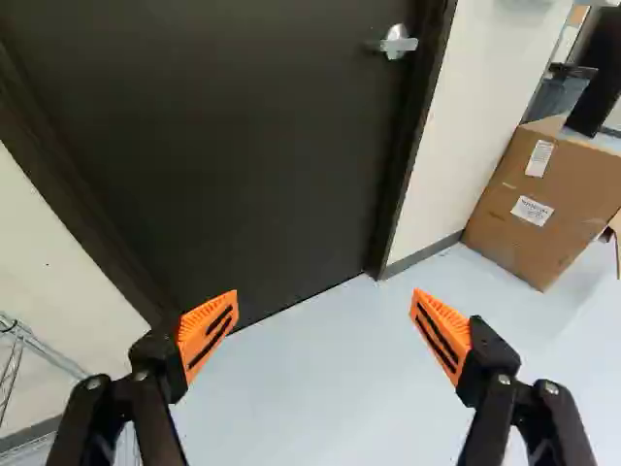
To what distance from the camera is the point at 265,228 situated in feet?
2.737

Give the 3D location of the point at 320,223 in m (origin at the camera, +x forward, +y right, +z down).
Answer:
(0.945, 0.008, -0.080)

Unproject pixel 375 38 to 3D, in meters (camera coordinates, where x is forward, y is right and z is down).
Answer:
(0.626, 0.158, -0.563)

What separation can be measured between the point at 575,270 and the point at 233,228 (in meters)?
1.998

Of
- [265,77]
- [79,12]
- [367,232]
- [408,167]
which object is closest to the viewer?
[79,12]

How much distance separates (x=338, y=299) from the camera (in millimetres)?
1183

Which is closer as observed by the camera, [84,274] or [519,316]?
[84,274]

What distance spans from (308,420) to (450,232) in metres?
1.272

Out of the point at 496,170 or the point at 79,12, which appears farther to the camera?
the point at 496,170

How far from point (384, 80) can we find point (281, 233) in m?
0.607

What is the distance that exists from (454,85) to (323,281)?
0.935m

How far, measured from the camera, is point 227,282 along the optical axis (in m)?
0.876

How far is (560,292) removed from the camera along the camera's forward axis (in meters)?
1.260

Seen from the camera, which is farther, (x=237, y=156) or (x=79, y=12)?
(x=237, y=156)

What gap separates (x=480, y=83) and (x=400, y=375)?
45.27 inches

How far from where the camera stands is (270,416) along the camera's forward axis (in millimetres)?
811

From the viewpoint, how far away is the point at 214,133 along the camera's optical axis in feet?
1.914

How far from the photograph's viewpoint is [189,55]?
0.476 meters

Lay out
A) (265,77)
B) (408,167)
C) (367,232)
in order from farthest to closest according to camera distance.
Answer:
(367,232), (408,167), (265,77)

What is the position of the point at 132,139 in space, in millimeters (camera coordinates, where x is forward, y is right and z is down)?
(508, -416, -232)

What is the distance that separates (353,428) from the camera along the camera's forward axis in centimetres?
79.0

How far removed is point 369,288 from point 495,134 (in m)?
0.950

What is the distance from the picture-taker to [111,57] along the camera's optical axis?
42.2 cm
